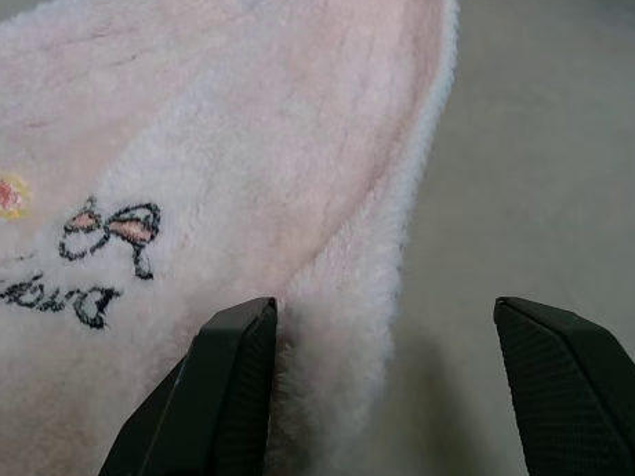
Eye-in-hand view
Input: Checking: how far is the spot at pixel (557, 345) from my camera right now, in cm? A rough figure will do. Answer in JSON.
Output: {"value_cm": 8}
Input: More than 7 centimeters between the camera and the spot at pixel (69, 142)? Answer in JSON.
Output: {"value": true}
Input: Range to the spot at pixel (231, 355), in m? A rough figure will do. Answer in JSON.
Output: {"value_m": 0.07}
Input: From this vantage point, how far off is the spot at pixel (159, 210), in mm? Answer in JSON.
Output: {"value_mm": 130}
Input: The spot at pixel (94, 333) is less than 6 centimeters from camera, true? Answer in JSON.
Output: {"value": false}
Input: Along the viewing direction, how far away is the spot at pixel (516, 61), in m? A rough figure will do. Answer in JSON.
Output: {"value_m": 0.22}
